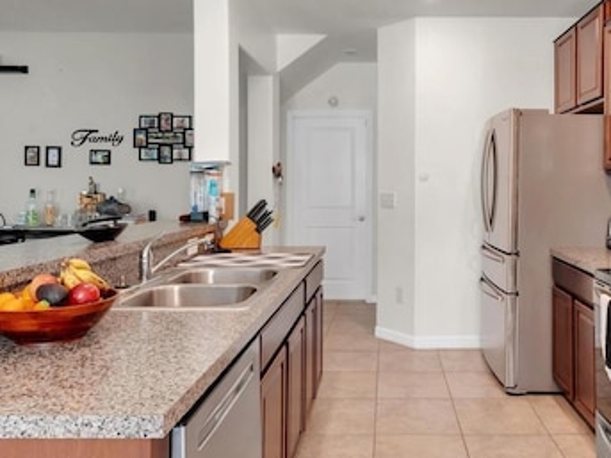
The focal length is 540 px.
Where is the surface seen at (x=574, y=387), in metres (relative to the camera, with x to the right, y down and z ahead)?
(1.45, 0.85, 2.78)

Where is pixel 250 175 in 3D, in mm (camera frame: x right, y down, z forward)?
(-449, -477, 4794)

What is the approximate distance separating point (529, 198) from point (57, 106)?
427 cm

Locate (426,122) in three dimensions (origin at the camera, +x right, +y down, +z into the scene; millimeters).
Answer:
(939, -826, 4003)

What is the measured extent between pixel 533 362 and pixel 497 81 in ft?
6.84

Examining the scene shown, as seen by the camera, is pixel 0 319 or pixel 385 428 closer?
pixel 0 319

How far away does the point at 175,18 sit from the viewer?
4.44 m

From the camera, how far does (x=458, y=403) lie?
311 centimetres

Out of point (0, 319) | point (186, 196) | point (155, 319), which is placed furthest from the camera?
point (186, 196)

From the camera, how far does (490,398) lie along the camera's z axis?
3149mm

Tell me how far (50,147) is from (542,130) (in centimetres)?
432

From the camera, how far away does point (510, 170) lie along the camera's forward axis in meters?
3.05

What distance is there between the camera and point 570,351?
281 cm

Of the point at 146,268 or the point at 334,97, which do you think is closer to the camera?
the point at 146,268

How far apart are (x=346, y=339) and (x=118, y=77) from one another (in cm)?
312

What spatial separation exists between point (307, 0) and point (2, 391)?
322cm

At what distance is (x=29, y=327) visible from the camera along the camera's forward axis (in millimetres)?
1396

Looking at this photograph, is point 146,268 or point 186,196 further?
point 186,196

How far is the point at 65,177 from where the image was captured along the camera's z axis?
5295mm

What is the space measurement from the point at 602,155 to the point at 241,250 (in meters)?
2.24

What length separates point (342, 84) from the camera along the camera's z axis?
559 centimetres

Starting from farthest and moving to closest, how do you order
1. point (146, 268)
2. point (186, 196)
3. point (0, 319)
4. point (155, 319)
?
1. point (186, 196)
2. point (146, 268)
3. point (155, 319)
4. point (0, 319)

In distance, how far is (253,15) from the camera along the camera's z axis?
153 inches
